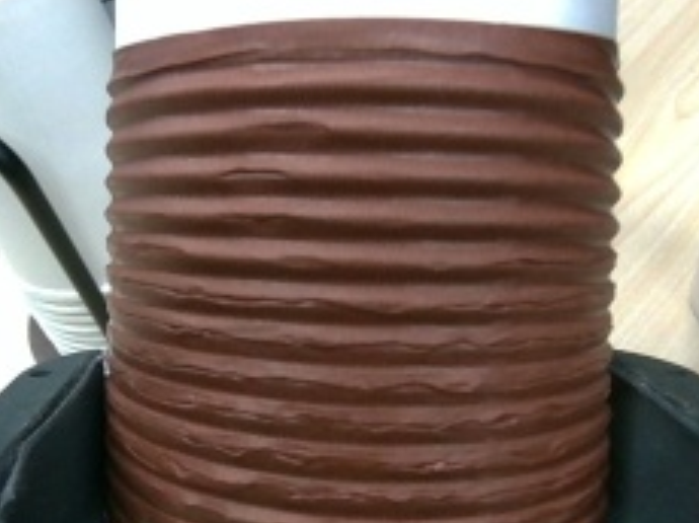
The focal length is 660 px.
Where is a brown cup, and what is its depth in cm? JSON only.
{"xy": [360, 354], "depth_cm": 6.3}
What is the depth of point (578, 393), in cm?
7.3
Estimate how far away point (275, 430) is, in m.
0.065
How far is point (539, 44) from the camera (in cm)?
6.3
